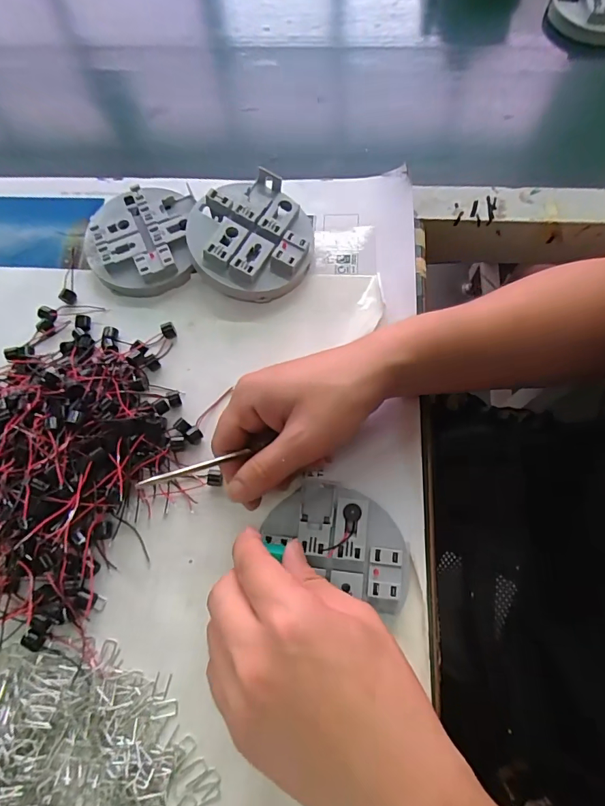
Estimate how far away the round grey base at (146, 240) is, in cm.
37.8
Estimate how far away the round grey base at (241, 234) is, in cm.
36.1
